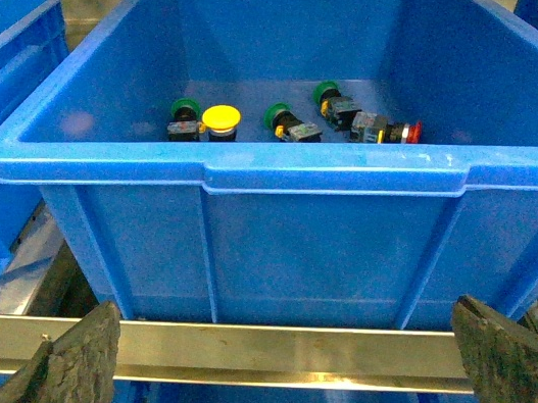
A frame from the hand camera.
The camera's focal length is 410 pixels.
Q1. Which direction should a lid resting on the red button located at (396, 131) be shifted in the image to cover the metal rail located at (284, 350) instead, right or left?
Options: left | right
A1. left

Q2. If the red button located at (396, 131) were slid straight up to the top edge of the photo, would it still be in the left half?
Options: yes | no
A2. no

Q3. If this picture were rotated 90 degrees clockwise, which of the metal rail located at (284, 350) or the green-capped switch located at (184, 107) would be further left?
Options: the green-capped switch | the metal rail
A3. the metal rail

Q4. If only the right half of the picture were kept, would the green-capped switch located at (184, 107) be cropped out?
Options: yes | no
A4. yes

